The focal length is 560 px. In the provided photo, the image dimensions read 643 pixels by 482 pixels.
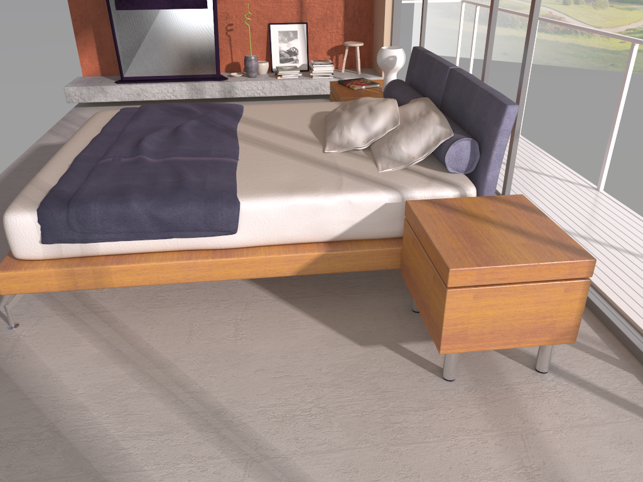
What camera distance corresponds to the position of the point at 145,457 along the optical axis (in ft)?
6.43

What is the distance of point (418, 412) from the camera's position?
2147mm

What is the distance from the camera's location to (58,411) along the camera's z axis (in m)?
2.16

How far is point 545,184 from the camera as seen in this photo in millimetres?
4013

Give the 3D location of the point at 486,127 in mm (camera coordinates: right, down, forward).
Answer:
(819, -561, 2757)

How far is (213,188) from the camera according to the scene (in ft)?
8.61

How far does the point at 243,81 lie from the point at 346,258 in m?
4.19

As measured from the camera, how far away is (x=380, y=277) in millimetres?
3033

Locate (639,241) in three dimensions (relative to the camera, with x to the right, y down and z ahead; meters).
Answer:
(1.84, 0.00, 3.22)

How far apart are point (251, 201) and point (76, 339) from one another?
103cm

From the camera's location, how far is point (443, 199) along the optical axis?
8.35 ft

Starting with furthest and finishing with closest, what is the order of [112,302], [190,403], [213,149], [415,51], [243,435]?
[415,51]
[213,149]
[112,302]
[190,403]
[243,435]

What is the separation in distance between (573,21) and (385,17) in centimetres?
1703

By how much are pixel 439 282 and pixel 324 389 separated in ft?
2.10

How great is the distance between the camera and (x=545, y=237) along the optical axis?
86.9 inches

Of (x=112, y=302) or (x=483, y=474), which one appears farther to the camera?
(x=112, y=302)

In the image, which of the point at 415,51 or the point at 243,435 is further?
the point at 415,51

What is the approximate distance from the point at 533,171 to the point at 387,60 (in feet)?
4.60

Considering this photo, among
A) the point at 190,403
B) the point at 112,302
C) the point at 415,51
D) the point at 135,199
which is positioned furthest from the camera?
the point at 415,51

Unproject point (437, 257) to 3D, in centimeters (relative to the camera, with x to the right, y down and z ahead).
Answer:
(44, 6, 212)

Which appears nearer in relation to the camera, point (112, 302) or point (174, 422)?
point (174, 422)

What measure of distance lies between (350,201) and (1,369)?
1.69m

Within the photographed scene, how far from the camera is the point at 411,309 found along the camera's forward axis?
9.06 ft
